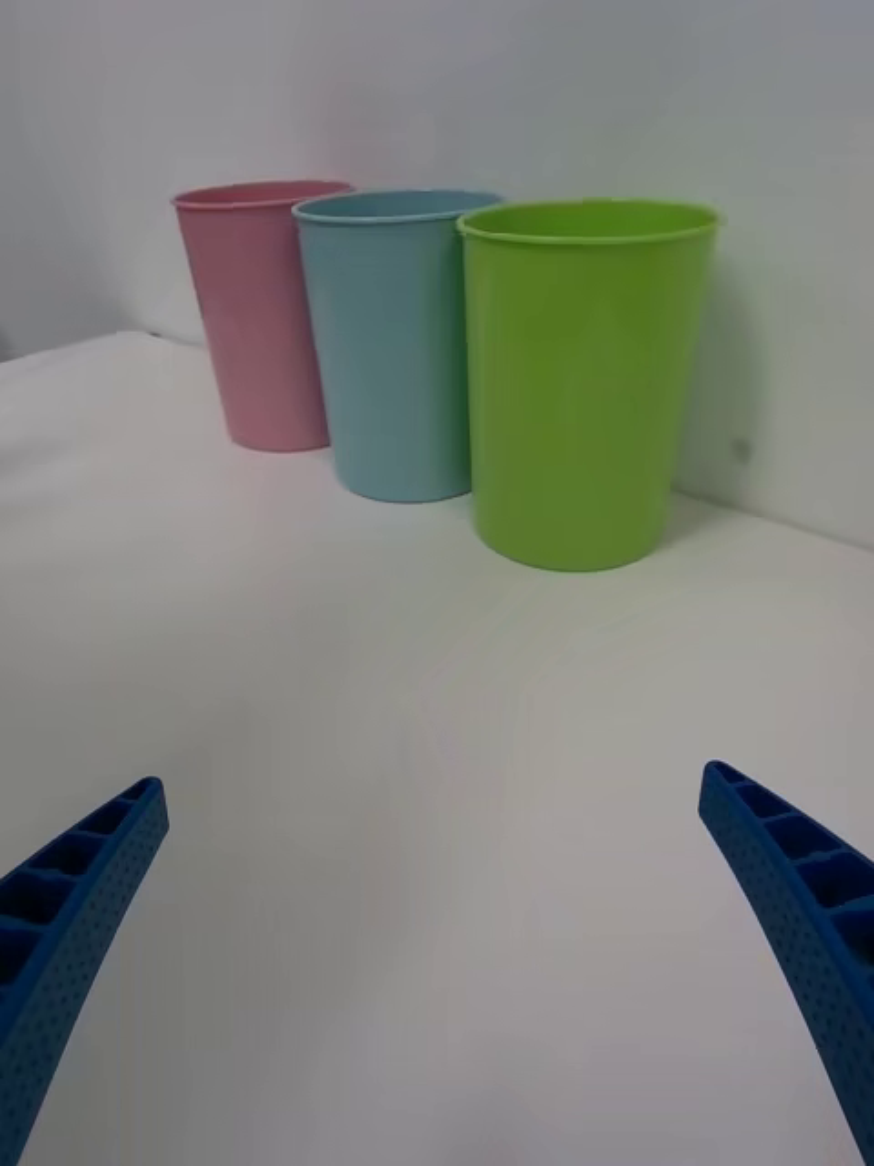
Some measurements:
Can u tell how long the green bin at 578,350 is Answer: Best guess, 26.8 cm.
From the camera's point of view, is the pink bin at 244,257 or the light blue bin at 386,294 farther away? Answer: That's the pink bin.
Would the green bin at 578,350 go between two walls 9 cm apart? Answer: nope
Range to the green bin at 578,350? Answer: Approximately 42.4 cm.
